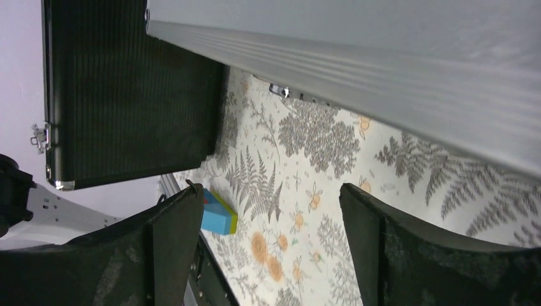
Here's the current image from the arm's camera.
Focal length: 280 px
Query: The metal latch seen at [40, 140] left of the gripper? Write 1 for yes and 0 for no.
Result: 1
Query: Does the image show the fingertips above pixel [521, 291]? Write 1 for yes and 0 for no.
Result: 1.
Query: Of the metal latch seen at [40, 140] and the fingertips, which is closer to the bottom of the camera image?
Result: The fingertips are nearer the bottom of the camera image than the metal latch seen at [40, 140].
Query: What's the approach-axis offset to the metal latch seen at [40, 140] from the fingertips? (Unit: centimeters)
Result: The remaining forward travel before the fingers are even with the metal latch seen at [40, 140] is 10.2 cm.
